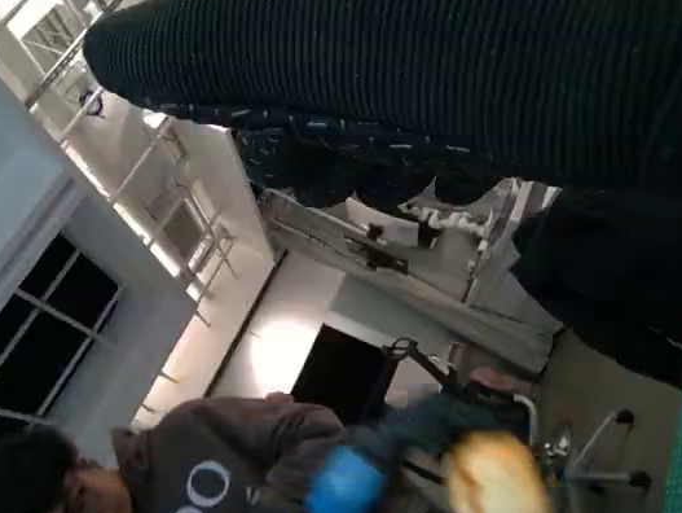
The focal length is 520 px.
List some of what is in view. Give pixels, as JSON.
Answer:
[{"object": "person", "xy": [170, 492]}, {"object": "blurry orange blob", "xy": [496, 492]}]

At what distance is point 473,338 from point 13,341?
3.275 metres

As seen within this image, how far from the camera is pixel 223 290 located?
484.3cm

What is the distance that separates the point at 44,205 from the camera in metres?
2.007

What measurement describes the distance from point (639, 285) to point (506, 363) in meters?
3.164

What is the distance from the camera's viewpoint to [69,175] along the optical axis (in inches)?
81.65

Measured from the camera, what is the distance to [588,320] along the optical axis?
149.5 cm

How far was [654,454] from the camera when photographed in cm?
207.8

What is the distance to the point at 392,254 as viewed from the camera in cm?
450.2

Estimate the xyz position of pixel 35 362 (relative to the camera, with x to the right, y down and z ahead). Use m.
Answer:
(-1.764, 0.609, 2.930)

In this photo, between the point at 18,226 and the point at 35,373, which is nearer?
the point at 18,226

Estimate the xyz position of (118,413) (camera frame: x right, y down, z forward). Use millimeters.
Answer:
(-1447, 1022, 3318)

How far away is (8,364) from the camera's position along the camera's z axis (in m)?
2.758

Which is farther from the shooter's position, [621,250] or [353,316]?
[353,316]

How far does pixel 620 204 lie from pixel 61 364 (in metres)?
3.178

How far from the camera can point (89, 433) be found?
3.245 m

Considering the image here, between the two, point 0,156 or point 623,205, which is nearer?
point 623,205

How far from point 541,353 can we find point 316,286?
1.981 m
